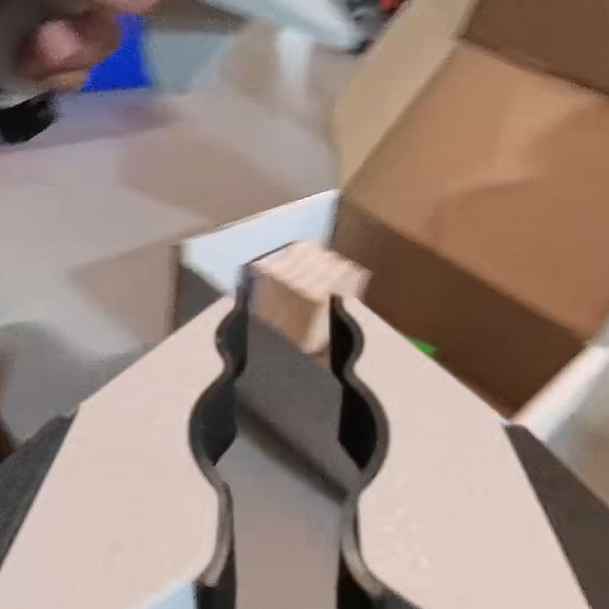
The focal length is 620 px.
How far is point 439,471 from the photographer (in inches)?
3.29

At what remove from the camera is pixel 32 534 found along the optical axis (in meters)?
0.073

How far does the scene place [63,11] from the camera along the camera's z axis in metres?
0.231

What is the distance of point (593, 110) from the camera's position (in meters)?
0.303

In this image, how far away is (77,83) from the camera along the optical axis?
26.1 cm

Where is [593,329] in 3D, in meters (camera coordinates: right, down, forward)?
(0.122, 0.011, 0.266)

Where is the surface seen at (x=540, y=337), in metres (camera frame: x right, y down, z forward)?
(0.105, 0.016, 0.280)

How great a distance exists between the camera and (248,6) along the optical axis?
0.221m

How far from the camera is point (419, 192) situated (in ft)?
1.042

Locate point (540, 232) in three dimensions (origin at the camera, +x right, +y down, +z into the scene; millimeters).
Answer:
(107, -32, 290)

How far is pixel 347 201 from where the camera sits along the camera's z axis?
1.080ft

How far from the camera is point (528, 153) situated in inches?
12.03
